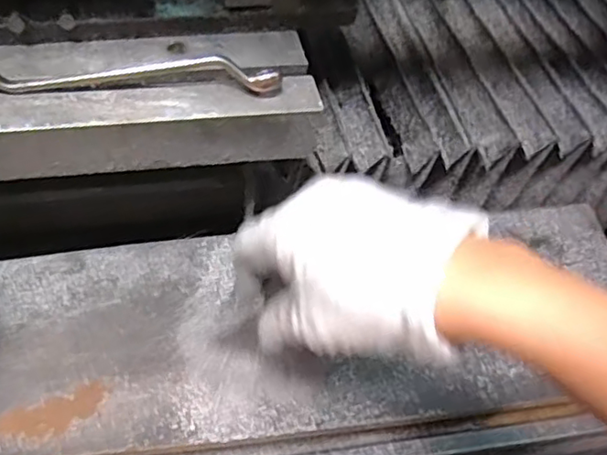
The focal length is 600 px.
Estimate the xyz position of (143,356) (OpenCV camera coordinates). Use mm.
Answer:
(-127, 102, 452)

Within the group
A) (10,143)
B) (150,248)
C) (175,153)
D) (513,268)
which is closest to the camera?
(513,268)

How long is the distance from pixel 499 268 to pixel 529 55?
1.405 feet

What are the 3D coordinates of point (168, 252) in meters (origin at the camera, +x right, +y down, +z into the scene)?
(-0.119, 0.022, 0.512)

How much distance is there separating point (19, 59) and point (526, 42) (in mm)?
469

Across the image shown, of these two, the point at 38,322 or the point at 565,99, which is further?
the point at 565,99

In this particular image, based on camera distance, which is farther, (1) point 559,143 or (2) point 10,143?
(1) point 559,143

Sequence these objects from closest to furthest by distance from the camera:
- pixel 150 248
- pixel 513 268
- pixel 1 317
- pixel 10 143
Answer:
pixel 513 268, pixel 10 143, pixel 1 317, pixel 150 248

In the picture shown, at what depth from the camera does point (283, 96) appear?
409 millimetres

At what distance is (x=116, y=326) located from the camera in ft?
1.517

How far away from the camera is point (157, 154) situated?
0.400 m

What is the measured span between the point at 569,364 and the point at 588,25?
0.534 m

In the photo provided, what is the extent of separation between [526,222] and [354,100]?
20.3 cm

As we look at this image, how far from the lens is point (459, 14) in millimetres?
645

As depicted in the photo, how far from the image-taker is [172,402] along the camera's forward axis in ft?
1.429

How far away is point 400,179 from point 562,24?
258 mm

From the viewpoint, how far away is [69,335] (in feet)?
1.473

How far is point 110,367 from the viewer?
44.1 centimetres

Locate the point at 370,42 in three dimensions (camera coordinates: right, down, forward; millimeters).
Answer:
(57, -171, 592)

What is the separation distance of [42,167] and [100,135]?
5.0 cm

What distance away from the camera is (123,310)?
47.1cm

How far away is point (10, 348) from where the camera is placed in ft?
1.423

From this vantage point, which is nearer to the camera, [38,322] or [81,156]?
[81,156]
